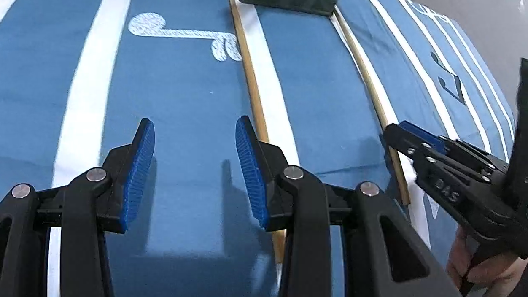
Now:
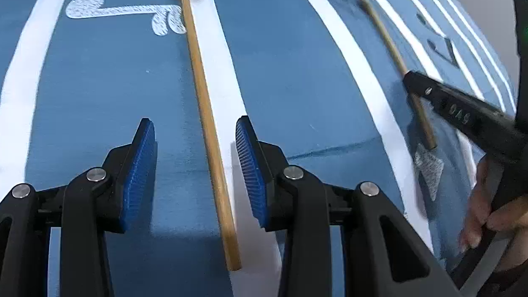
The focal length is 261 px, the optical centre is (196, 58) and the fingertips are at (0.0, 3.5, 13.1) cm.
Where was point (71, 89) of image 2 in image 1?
[141, 102]
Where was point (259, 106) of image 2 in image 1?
[303, 130]
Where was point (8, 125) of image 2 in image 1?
[75, 132]
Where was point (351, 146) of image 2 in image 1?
[370, 166]
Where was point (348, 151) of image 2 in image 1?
[368, 170]
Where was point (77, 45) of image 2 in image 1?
[143, 62]
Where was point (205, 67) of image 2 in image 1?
[260, 93]
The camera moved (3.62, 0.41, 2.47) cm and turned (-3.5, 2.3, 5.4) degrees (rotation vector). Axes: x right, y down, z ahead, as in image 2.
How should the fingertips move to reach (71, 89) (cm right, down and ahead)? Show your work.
In image 1: (141, 102)
Lens distortion: too large to triangulate
Estimated depth ≈ 15.0 cm
Right of the camera ≈ -7.8 cm
Down from the camera ≈ 1.9 cm
From the fingertips = (right, down, depth) - fingertips = (-7.8, 1.9, 15.0) - (0.0, 3.5, 13.1) = (-7.8, -1.6, 1.9) cm
Is that point where the fingertips would close? no
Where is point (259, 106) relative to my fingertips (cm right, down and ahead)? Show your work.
In image 1: (303, 130)
Lens distortion: too large to triangulate
Estimated depth ≈ 16.0 cm
Right of the camera = (x - centre x) × depth / focal length = (259 - 196) × 16.0 / 261 = 3.9 cm
Down from the camera = (y - centre y) × depth / focal length = (106 - 58) × 16.0 / 261 = 2.9 cm
From the fingertips = (right, down, depth) - fingertips = (3.9, 2.9, 16.0) - (0.0, 3.5, 13.1) = (3.9, -0.6, 2.9) cm
Is that point where the fingertips would close? no
